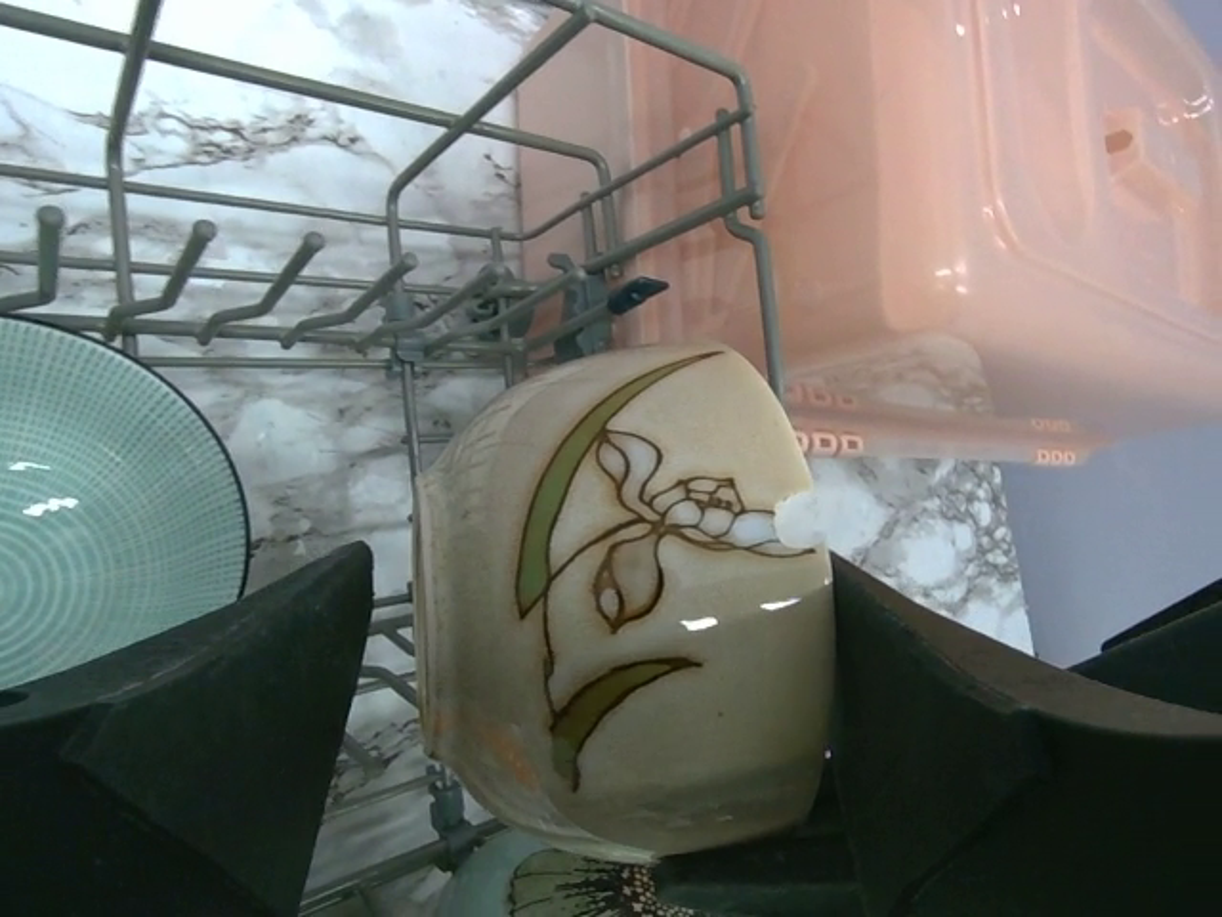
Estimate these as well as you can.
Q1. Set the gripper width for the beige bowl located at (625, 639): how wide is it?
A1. 7.7 centimetres

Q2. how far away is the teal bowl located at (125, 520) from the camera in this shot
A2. 21.5 centimetres

